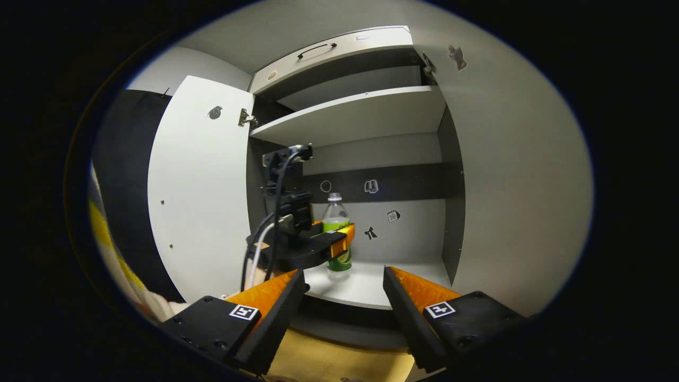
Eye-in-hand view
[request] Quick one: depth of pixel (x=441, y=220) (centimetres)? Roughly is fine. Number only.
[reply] 45
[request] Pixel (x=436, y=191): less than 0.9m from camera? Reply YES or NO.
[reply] YES
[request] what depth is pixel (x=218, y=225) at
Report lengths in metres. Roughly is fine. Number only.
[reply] 0.32
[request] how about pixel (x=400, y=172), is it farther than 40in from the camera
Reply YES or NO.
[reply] NO
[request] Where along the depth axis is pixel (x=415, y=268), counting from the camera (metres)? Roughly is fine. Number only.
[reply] 0.41
